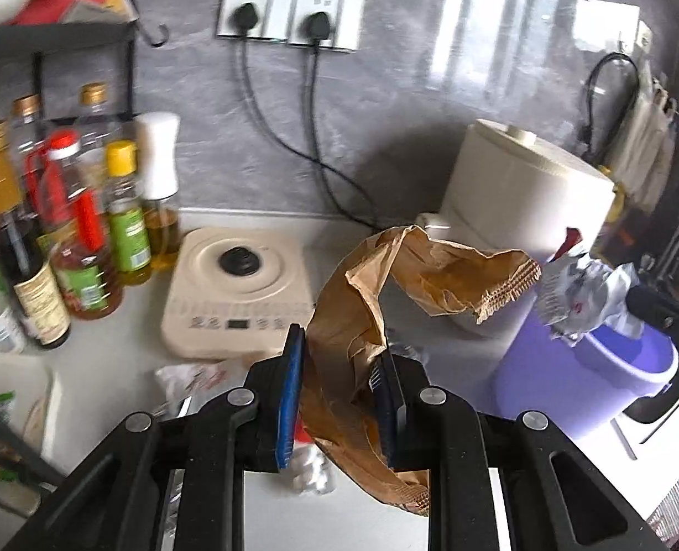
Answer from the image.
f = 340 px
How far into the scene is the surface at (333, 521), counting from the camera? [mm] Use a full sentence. The depth of the surface at (333, 521) is 230 mm.
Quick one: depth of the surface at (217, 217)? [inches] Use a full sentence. The estimated depth of the surface at (217, 217) from the camera is 18.8 in.
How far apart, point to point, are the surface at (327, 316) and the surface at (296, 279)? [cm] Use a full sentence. Measured point to point, the surface at (327, 316) and the surface at (296, 279) are 31.2 cm apart.
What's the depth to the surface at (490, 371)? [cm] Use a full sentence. The distance between the lens and the surface at (490, 371) is 39.4 cm.
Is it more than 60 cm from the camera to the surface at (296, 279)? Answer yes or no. No.
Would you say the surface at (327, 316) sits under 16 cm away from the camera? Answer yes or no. Yes.
